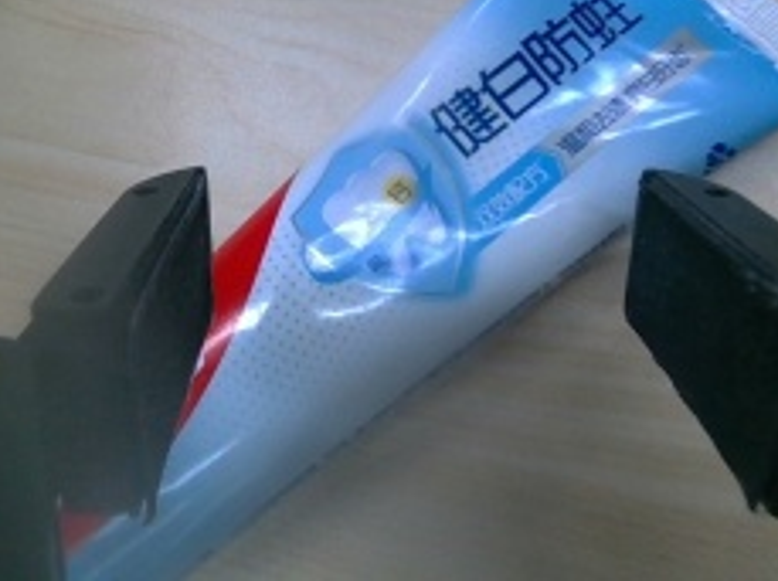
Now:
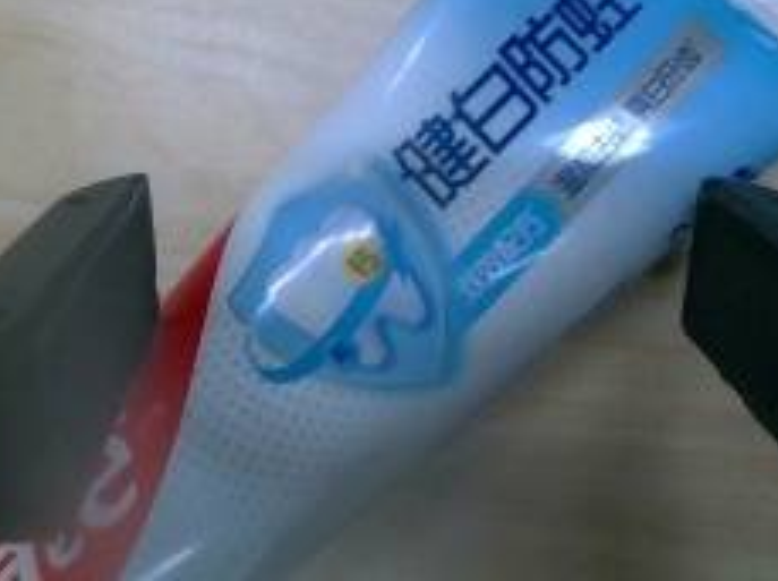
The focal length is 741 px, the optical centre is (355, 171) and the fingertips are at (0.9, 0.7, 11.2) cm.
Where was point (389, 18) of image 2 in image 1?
[437, 26]
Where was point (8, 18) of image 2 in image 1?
[132, 17]
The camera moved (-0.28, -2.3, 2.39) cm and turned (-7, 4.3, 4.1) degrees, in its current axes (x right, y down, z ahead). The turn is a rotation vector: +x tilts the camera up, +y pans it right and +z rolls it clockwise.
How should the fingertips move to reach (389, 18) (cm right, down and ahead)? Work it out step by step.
In image 1: (437, 26)
Lens distortion: small
With the camera's turn undone = (437, 26) rotated by (7, -4.3, -4.1) degrees = (369, -73)
Parallax in y = -73 - 18 = -91 px
Pixels from centre = -73 - 171 = -244 px
Depth = (focal length × move down - pixels from centre × move ahead) / parallax = (741 × (-2.3) - (-244) × 2.39) / (-91) = (-1704.3 - (-583.16)) / (-91) = -1121.14 / (-91) = 12.3 cm
Right of the camera = (x - centre x) × depth / focal length = (389 - 355) × 12.3 / 741 = 0.6 cm
Down from the camera = (y - centre y) × depth / focal length = (18 - 171) × 12.3 / 741 = -2.5 cm
From the fingertips = (right, down, depth) - fingertips = (0.6, -2.5, 12.3) - (0.9, 0.7, 11.2) = (-0.3, -3.2, 1.1) cm
Between the fingers? no
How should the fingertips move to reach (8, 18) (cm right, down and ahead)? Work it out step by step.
In image 1: (132, 17)
Lens distortion: small
With the camera's turn undone = (132, 17) rotated by (7, -4.3, -4.1) degrees = (47, -66)
Parallax in y = -66 - 18 = -84 px
Pixels from centre = -66 - 171 = -237 px
Depth = (focal length × move down - pixels from centre × move ahead) / parallax = (741 × (-2.3) - (-237) × 2.39) / (-84) = (-1704.3 - (-566.43)) / (-84) = -1137.87 / (-84) = 13.5 cm
Right of the camera = (x - centre x) × depth / focal length = (8 - 355) × 13.5 / 741 = -6.3 cm
Down from the camera = (y - centre y) × depth / focal length = (18 - 171) × 13.5 / 741 = -2.8 cm
From the fingertips = (right, down, depth) - fingertips = (-6.3, -2.8, 13.5) - (0.9, 0.7, 11.2) = (-7.2, -3.5, 2.3) cm
Between the fingers? no
